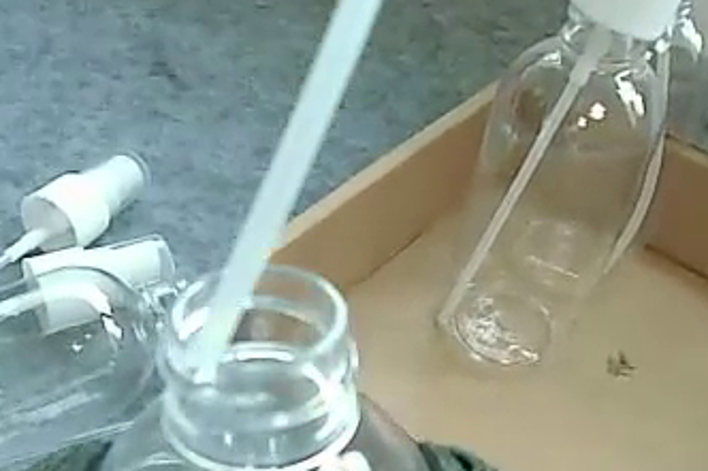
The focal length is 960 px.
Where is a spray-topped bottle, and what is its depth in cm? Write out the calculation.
Location: (566, 165)
Edge pixels: (511, 70), (665, 116)
Apparent size = sqrt((665 - 511)^2 + (116 - 70)^2) = 161 px
Actual size ≈ 3.9 cm
Distance = focal length * actual size / apparent size = 960 * 3.9 / 161 = 23.3 cm
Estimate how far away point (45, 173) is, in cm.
33.2
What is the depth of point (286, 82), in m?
0.384
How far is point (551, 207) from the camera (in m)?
0.247
